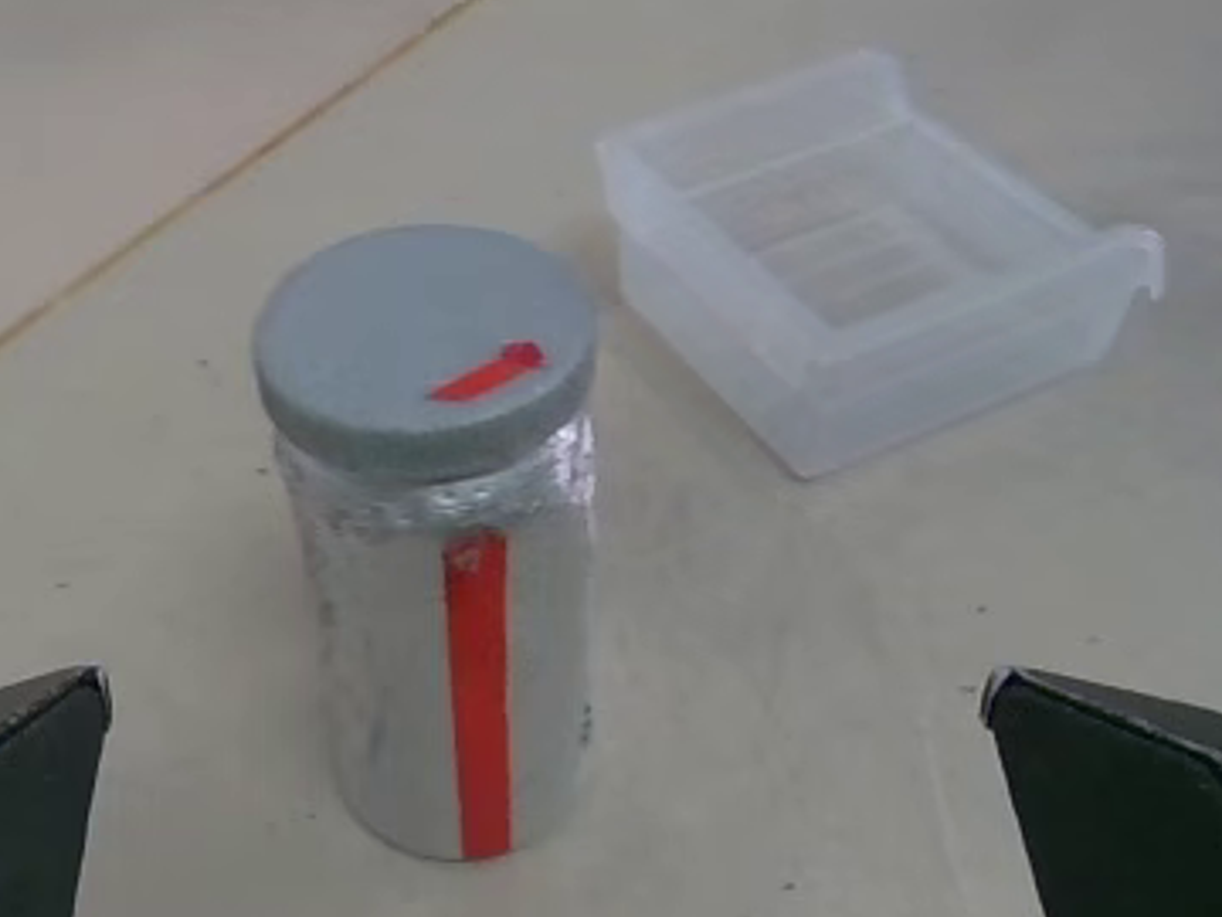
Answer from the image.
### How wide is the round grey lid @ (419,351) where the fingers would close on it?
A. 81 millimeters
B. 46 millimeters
B

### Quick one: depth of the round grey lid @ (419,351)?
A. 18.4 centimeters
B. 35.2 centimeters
A

